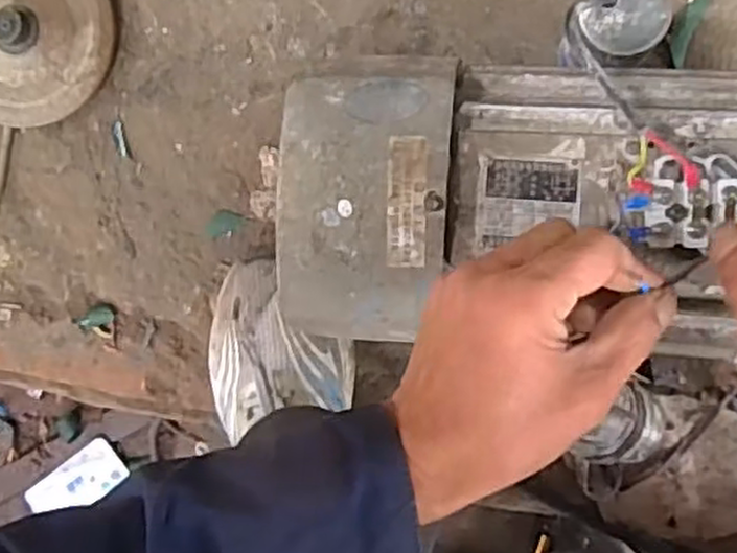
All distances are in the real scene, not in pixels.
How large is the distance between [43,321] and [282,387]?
0.805 feet

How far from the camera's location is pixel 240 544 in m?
0.31

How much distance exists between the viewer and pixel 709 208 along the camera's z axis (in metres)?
0.38

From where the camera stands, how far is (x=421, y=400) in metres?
0.34

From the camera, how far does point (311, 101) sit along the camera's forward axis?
16.55 inches

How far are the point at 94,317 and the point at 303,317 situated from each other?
0.27 meters

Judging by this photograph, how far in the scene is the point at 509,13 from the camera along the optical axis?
0.57 metres

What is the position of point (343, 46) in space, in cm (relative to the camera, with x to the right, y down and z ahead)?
(-1.9, -17.6, 58.9)

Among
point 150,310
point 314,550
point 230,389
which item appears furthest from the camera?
point 150,310

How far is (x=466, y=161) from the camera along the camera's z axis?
0.41 m

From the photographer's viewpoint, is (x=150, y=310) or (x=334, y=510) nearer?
(x=334, y=510)

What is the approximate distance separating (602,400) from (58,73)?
0.49 metres

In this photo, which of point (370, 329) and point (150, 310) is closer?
point (370, 329)

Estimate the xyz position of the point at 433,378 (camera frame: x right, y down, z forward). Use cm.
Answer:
(2.7, 4.2, 33.7)

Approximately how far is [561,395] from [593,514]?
32.2 cm

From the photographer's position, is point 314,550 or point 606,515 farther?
point 606,515

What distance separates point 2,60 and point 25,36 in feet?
0.10

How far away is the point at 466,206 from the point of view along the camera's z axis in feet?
1.35

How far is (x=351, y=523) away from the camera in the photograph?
1.033 ft

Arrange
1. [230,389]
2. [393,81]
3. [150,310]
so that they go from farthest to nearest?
[150,310]
[230,389]
[393,81]

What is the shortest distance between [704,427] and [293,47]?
407 millimetres

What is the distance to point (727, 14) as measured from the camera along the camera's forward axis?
55.1cm

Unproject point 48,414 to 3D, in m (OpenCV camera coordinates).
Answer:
(-0.328, 0.139, 0.813)
